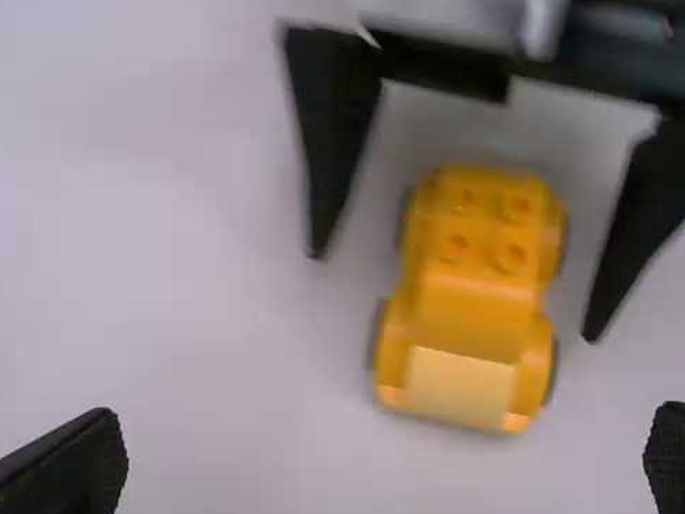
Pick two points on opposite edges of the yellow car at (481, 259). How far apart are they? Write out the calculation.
Real size ≈ 8.4 cm
Edge pixels: (451, 424), (498, 167)
Apparent size = √((498 - 451)² + (424 - 167)²) = 261 px
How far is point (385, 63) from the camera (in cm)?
20.1
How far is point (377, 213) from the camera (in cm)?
23.1
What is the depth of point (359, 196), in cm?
23.4
